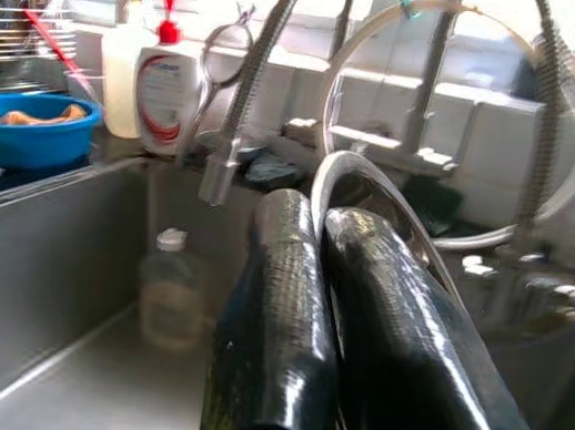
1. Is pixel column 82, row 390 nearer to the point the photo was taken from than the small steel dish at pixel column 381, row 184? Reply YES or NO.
NO.
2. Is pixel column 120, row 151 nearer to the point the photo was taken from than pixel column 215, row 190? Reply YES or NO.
NO.
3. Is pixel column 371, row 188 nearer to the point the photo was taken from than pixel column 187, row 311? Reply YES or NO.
YES.
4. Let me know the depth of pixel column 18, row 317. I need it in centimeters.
48.0
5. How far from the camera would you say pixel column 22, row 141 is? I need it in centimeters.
46.2
